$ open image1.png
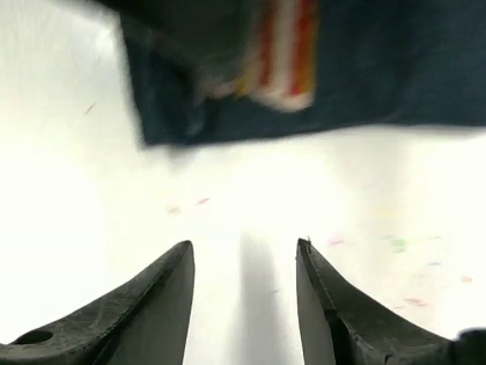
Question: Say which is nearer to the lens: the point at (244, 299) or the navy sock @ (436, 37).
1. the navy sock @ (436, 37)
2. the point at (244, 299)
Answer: 1.

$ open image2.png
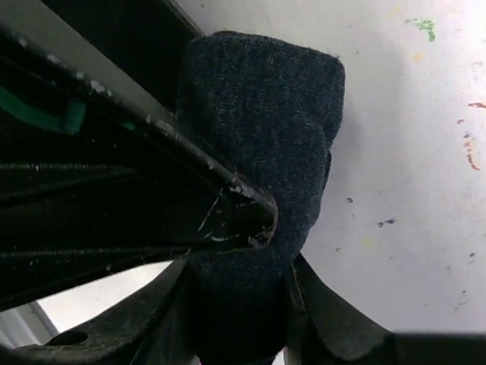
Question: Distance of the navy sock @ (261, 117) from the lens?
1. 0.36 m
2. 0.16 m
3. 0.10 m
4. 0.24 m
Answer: 3.

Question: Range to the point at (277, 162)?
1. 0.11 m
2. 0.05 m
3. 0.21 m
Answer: 1.

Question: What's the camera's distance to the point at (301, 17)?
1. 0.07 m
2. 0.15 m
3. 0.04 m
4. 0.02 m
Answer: 2.

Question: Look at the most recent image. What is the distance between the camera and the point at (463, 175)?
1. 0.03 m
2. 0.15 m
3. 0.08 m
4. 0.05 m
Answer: 2.

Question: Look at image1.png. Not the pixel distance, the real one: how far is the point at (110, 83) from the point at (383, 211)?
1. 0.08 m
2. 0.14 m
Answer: 2.

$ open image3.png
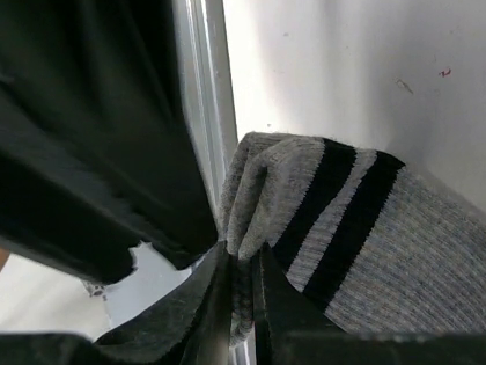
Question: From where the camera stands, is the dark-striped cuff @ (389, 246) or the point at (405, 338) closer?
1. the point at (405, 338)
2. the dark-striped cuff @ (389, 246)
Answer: 1.

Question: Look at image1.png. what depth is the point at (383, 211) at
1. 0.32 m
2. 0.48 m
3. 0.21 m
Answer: 3.

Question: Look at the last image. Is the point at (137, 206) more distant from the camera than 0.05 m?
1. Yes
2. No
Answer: 1.

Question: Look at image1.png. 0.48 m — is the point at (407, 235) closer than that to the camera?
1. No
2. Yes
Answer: 2.

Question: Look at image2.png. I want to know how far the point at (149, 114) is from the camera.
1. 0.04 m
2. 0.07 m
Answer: 2.

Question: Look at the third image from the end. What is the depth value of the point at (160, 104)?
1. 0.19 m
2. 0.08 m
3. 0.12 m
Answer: 1.

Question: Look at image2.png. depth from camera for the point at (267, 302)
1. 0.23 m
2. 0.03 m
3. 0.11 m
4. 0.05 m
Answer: 3.

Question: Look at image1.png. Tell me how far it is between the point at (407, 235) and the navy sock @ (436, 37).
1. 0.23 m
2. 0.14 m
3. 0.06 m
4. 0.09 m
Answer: 4.

